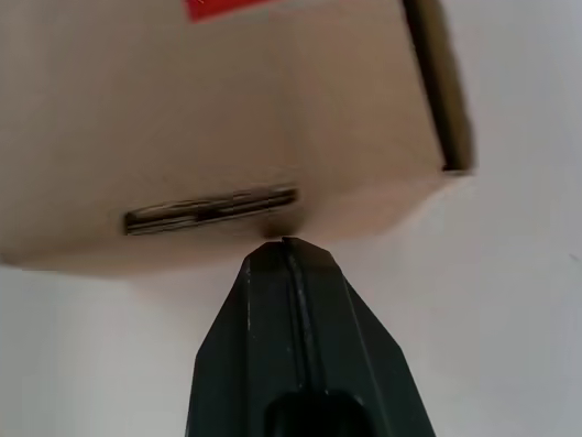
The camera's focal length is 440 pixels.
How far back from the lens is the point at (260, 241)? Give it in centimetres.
9.7 centimetres.
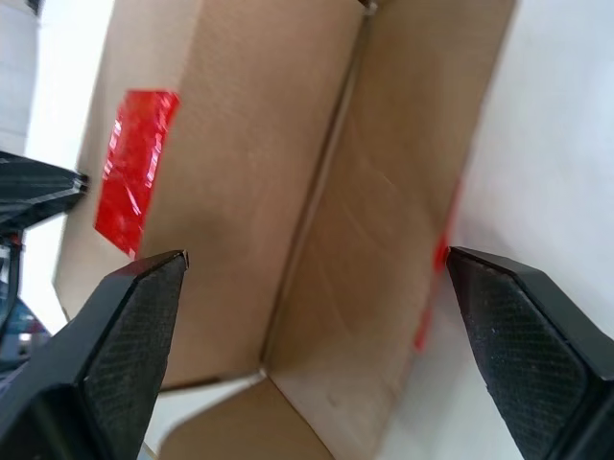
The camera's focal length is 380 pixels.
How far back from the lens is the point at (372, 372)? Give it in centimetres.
10.8 centimetres.
